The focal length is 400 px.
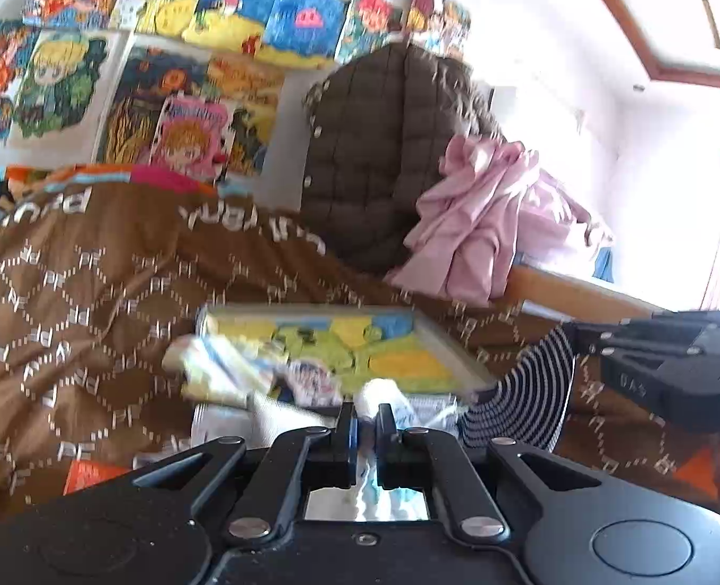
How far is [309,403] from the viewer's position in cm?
40.0

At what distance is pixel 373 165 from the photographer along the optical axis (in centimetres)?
93.0

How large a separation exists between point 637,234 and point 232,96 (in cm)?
278.1

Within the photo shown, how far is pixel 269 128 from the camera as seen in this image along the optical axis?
1172mm

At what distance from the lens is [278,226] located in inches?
30.39

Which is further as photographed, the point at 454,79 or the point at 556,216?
the point at 454,79

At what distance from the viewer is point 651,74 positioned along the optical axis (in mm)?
1834

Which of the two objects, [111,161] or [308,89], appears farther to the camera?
[308,89]

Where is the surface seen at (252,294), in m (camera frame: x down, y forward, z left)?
(0.002, 0.622, 0.172)

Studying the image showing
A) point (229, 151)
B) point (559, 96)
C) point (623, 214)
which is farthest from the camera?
point (623, 214)

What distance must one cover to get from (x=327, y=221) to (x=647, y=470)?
83.5 cm

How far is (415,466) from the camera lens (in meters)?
0.092

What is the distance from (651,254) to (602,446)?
8.929 ft

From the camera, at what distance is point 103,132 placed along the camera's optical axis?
0.890 m

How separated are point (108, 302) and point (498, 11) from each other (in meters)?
2.075

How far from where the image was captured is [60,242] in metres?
0.482

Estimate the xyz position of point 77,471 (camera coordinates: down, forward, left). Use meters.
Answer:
(0.105, 0.176, 0.173)

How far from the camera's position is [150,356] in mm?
422

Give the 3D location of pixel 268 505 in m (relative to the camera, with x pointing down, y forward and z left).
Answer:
(0.038, 0.062, 0.017)

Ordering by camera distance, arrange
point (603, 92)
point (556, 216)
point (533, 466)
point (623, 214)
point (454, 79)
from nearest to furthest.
1. point (533, 466)
2. point (556, 216)
3. point (454, 79)
4. point (603, 92)
5. point (623, 214)

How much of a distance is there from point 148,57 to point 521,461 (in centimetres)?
128.0

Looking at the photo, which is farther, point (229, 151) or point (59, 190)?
point (229, 151)

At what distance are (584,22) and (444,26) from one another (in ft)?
3.741
